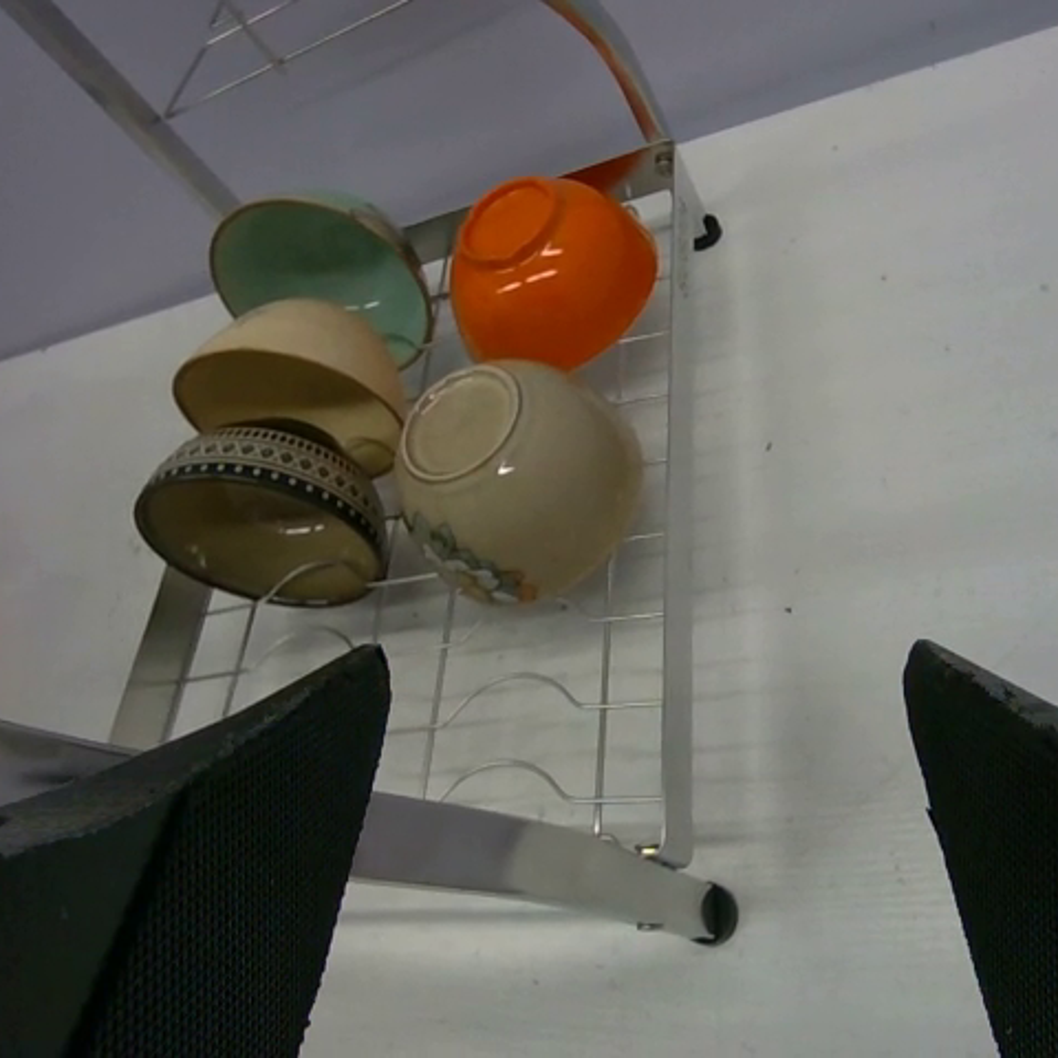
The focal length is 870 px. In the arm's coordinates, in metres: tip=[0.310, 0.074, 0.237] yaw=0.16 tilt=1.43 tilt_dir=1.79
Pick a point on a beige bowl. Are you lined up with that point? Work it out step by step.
Beige bowl: pixel (296, 371)
Where the gripper would land if lowered vertically: (876, 871)
Error right in the picture ≈ -0.214 m
Error up in the picture ≈ 0.211 m
Picture right, in the arm's axes = (cos(yaw), sin(yaw)) = (cos(0.16), sin(0.16)) = (0.987, 0.159)
Picture up, in the arm's axes = (-sin(yaw), cos(yaw)) = (-0.159, 0.987)
Move = error right × picture right + error up × picture up = -0.214 × (0.987, 0.159) + 0.211 × (-0.159, 0.987) = (-0.245, 0.174) m
Goal = tip + move = (0.310, 0.074) + (-0.245, 0.174) = (0.065, 0.248) m
Length of the move = √((-0.245)² + 0.174²) = 0.301 m
Lined up (within 0.02 m)? 0.301 ≥ 0.02, so no
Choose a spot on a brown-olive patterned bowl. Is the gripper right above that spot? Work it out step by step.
Brown-olive patterned bowl: pixel (270, 514)
Where the gripper would land if lowered vertically: (876, 871)
Error right in the picture ≈ -0.252 m
Error up in the picture ≈ 0.164 m
Picture right, in the arm's axes = (cos(yaw), sin(yaw)) = (cos(0.16), sin(0.16)) = (0.987, 0.159)
Picture up, in the arm's axes = (-sin(yaw), cos(yaw)) = (-0.159, 0.987)
Move = error right × picture right + error up × picture up = -0.252 × (0.987, 0.159) + 0.164 × (-0.159, 0.987) = (-0.275, 0.122) m
Goal = tip + move = (0.310, 0.074) + (-0.275, 0.122) = (0.035, 0.196) m
Length of the move = √((-0.275)² + 0.122²) = 0.301 m
Lined up (within 0.02 m)? 0.301 ≥ 0.02, so no
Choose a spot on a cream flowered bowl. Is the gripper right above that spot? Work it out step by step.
Cream flowered bowl: pixel (521, 477)
Where the gripper would land if lowered vertically: (876, 871)
Error right in the picture ≈ -0.105 m
Error up in the picture ≈ 0.141 m
Picture right, in the arm's axes = (cos(yaw), sin(yaw)) = (cos(0.16), sin(0.16)) = (0.987, 0.159)
Picture up, in the arm's axes = (-sin(yaw), cos(yaw)) = (-0.159, 0.987)
Move = error right × picture right + error up × picture up = -0.105 × (0.987, 0.159) + 0.141 × (-0.159, 0.987) = (-0.126, 0.122) m
Goal = tip + move = (0.310, 0.074) + (-0.126, 0.122) = (0.184, 0.196) m
Length of the move = √((-0.126)² + 0.122²) = 0.175 m
Lined up (within 0.02 m)? 0.175 ≥ 0.02, so no
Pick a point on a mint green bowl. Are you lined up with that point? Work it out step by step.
Mint green bowl: pixel (325, 265)
Where the gripper would land if lowered vertically: (876, 871)
Error right in the picture ≈ -0.229 m
Error up in the picture ≈ 0.299 m
Picture right, in the arm's axes = (cos(yaw), sin(yaw)) = (cos(0.16), sin(0.16)) = (0.987, 0.159)
Picture up, in the arm's axes = (-sin(yaw), cos(yaw)) = (-0.159, 0.987)
Move = error right × picture right + error up × picture up = -0.229 × (0.987, 0.159) + 0.299 × (-0.159, 0.987) = (-0.274, 0.259) m
Goal = tip + move = (0.310, 0.074) + (-0.274, 0.259) = (0.036, 0.333) m
Length of the move = √((-0.274)² + 0.259²) = 0.377 m
Lined up (within 0.02 m)? 0.377 ≥ 0.02, so no
